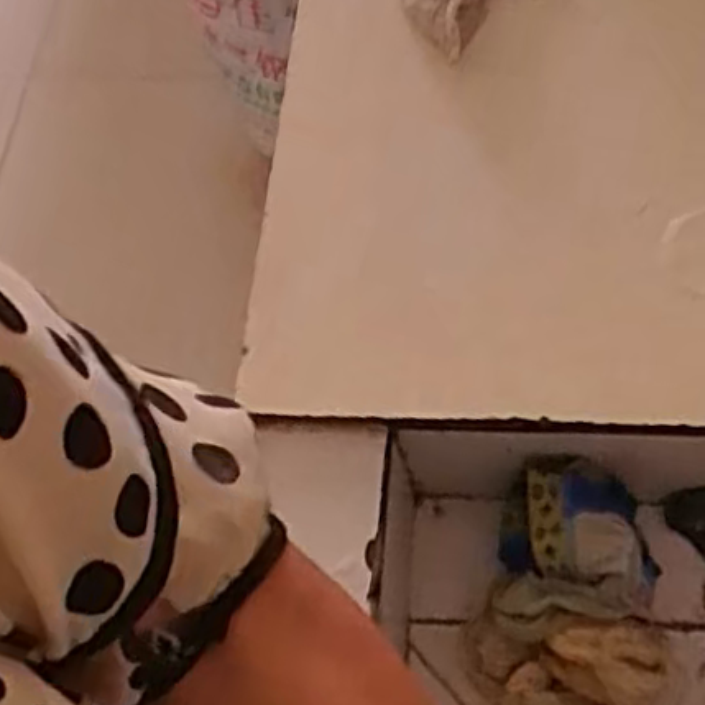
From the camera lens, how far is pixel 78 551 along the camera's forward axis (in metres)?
0.264

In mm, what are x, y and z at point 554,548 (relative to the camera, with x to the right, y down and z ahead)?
(122, 117, 622)

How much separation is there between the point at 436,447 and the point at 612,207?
0.225 metres

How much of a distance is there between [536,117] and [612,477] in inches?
11.62

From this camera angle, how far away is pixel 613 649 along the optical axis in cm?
63.0

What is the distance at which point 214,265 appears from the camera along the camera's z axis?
1919 millimetres

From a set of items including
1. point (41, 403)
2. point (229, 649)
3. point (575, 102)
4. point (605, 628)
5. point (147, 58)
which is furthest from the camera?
point (147, 58)

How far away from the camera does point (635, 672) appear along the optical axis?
63.4 cm

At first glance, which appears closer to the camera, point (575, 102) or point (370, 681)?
point (370, 681)

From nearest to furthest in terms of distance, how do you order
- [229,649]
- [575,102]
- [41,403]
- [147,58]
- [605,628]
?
[41,403] < [229,649] < [605,628] < [575,102] < [147,58]

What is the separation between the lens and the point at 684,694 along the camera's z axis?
66.3cm

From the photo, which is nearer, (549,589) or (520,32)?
(549,589)

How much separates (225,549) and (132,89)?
67.95 inches

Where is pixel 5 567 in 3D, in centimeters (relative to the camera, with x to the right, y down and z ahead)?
(-7.7, 4.8, 24.3)

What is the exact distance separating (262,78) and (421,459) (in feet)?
2.589

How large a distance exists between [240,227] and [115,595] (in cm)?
154.8

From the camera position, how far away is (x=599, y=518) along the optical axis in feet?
2.064

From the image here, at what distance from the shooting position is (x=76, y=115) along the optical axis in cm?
204.3

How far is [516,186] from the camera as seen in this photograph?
784 millimetres

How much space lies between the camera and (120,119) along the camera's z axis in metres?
1.971

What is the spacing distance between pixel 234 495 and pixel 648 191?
50.6 cm

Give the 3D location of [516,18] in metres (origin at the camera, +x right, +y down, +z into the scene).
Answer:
(0.130, -0.265, 0.798)
